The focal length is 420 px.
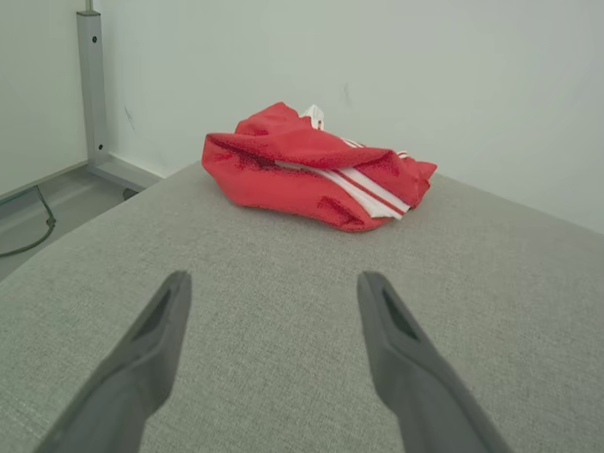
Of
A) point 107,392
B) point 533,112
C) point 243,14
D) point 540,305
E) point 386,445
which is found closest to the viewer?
point 107,392

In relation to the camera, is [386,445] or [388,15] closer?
[386,445]

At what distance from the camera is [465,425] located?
6.4cm

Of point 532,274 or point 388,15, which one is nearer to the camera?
point 532,274

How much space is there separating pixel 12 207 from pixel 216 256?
744 mm

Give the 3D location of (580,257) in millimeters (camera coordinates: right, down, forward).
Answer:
(248, 28, 389)

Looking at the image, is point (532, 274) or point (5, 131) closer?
point (532, 274)

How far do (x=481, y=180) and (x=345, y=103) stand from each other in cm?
24.4

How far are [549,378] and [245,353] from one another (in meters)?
0.185

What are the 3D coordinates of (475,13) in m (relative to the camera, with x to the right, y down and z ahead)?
(0.230, -0.284, 0.582)

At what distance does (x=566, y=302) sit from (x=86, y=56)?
2.760ft

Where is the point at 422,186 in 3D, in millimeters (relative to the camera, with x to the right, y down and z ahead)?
(112, -38, 406)

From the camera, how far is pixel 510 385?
25.1 cm

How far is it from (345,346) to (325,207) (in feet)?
0.394

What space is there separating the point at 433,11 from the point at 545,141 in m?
0.239

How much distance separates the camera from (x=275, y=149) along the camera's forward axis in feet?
1.177

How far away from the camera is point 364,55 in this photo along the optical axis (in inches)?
25.75

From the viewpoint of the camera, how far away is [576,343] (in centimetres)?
28.8

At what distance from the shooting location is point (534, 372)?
0.261m

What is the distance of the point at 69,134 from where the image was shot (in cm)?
81.0

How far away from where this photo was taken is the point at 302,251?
31.8 centimetres

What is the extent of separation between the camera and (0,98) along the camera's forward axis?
647 millimetres

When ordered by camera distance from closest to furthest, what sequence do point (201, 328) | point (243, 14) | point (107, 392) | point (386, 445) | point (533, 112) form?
point (107, 392) < point (386, 445) < point (201, 328) < point (533, 112) < point (243, 14)
